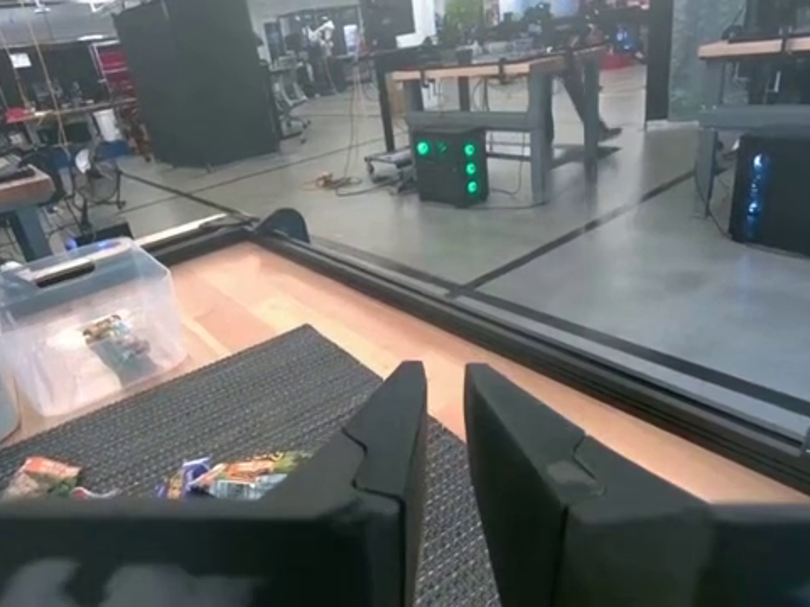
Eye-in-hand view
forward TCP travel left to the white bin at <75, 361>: 29 cm
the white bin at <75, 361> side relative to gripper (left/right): left
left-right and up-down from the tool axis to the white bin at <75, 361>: 26 cm to the left; 14 cm down
